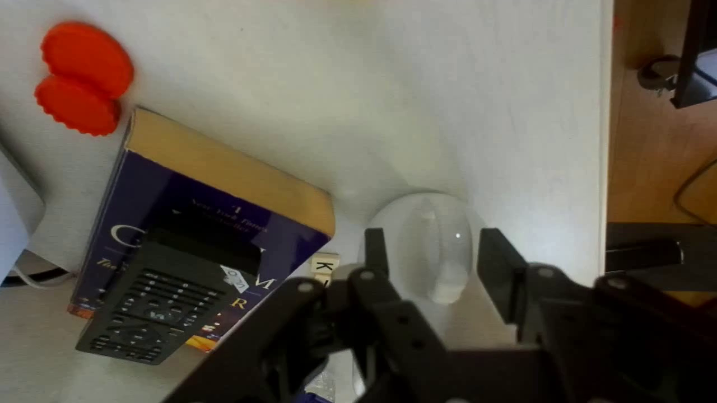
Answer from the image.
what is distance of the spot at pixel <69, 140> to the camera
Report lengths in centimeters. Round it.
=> approximately 20cm
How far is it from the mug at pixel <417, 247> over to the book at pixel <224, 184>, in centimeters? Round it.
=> approximately 9cm
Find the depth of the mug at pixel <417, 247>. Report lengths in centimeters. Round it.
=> approximately 19cm
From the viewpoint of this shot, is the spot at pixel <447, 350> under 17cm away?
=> yes
